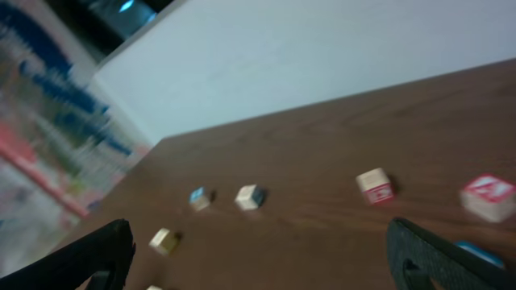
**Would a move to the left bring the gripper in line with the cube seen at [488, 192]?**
No.

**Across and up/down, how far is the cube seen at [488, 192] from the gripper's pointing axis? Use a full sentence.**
To center the cube seen at [488, 192] on the tool axis, the gripper moves 22.5 cm to the right and 7.6 cm down.

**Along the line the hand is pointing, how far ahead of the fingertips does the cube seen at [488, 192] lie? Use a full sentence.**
The remaining forward travel before the fingers are even with the cube seen at [488, 192] is 13.9 cm.

